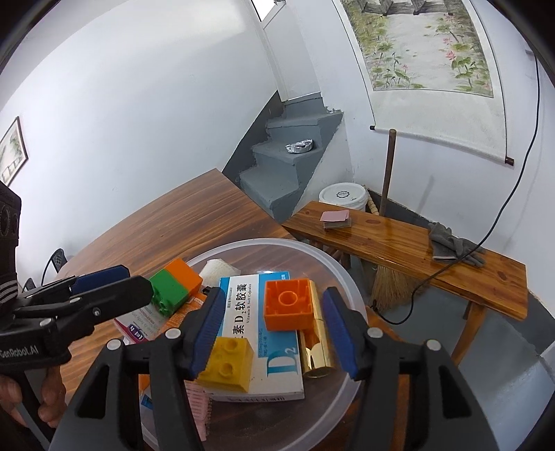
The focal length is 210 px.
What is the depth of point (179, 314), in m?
0.154
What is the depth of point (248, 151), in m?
1.958
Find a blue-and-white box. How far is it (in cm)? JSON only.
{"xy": [257, 333], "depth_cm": 14.1}
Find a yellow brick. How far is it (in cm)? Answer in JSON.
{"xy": [227, 359], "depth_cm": 10.6}
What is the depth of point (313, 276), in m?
0.184
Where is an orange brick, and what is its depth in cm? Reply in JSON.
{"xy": [288, 305], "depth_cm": 13.3}
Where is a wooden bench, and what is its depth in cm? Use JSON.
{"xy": [416, 250], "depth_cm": 57.2}
